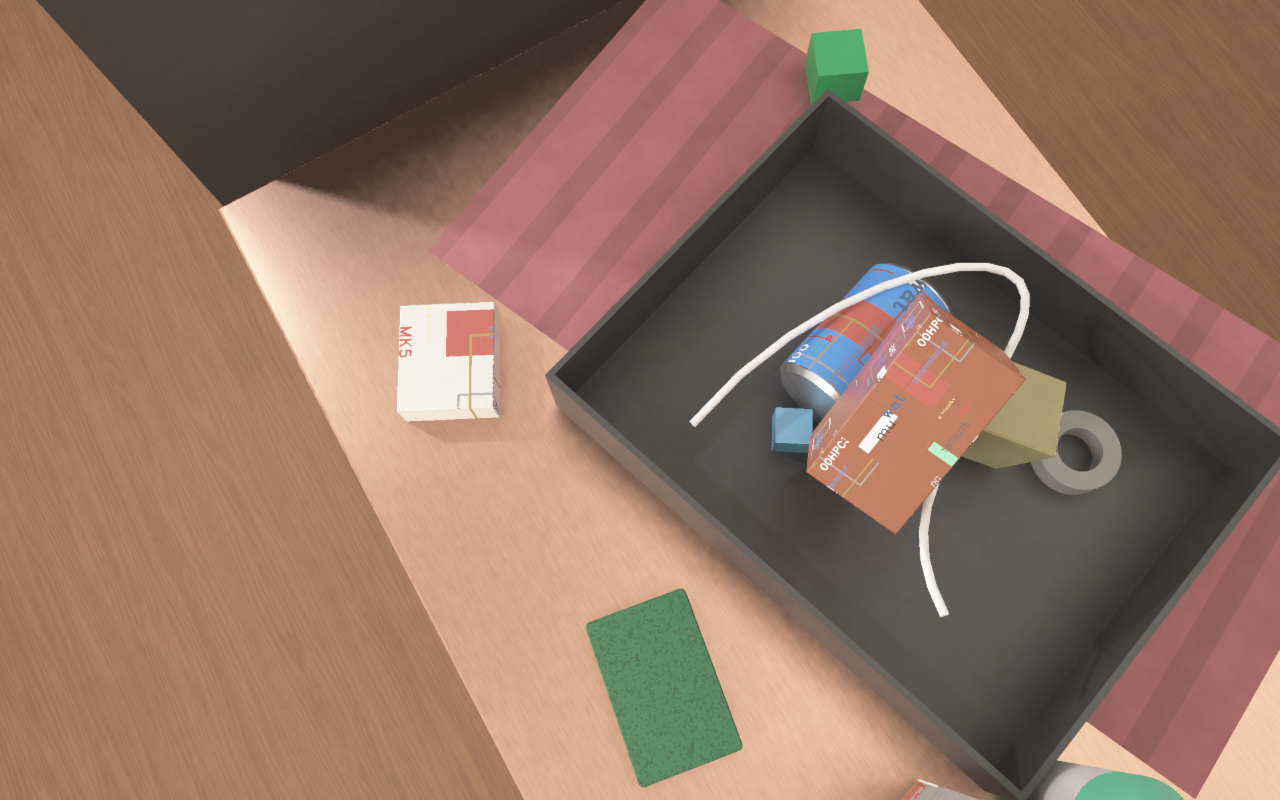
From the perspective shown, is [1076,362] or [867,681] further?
[1076,362]

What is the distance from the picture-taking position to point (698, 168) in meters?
0.804

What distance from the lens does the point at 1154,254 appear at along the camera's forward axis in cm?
147.5

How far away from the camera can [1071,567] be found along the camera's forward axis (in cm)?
70.6

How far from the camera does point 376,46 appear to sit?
837mm

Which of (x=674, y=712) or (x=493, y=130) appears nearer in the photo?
(x=674, y=712)

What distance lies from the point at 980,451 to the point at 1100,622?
14.5 centimetres

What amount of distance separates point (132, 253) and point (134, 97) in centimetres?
85.8

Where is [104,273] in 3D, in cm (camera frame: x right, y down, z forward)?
(-80.7, -19.1, 150.4)

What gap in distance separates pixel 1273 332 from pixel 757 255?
105.2 cm

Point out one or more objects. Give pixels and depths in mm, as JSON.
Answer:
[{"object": "block", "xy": [837, 64], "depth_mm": 782}]

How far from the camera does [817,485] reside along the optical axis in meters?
0.726

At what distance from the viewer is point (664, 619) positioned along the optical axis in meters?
0.672

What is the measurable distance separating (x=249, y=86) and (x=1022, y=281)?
0.608 metres

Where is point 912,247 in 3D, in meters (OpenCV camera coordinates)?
(0.212, -0.119, 0.777)

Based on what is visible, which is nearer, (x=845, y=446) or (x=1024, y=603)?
(x=845, y=446)

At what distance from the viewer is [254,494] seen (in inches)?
55.26

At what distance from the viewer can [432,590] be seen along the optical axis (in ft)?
2.346
